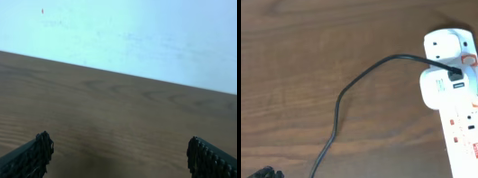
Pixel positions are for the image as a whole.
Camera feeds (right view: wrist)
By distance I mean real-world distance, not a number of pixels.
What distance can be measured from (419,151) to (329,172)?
129mm

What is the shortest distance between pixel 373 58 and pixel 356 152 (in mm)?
136

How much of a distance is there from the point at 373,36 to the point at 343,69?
2.59 inches

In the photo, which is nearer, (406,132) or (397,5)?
(406,132)

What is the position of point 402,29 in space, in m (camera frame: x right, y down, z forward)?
(0.065, -0.089, 0.430)

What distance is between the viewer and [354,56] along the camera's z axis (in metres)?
0.446

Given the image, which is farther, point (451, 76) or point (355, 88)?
point (355, 88)

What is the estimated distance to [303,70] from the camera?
46.6 cm

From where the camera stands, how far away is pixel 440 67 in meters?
0.348

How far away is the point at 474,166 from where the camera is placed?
13.42 inches

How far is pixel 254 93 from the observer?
0.484 m

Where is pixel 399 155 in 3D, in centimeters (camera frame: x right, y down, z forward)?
(5.6, 8.9, 39.9)

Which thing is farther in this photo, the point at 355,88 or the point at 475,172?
the point at 355,88

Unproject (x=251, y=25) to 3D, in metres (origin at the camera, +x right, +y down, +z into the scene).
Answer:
(-0.171, -0.103, 0.509)

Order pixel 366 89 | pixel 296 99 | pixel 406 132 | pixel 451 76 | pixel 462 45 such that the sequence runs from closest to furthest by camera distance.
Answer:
pixel 451 76 → pixel 462 45 → pixel 406 132 → pixel 366 89 → pixel 296 99

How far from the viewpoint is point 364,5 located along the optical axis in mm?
456

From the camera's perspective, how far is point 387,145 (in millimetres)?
406

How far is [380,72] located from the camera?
42.8 cm

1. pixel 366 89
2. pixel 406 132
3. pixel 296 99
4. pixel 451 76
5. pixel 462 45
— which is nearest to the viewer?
pixel 451 76

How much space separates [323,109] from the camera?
445 millimetres

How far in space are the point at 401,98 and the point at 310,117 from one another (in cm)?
13.8

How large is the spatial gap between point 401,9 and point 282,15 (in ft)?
0.641

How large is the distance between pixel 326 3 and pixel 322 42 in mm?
65
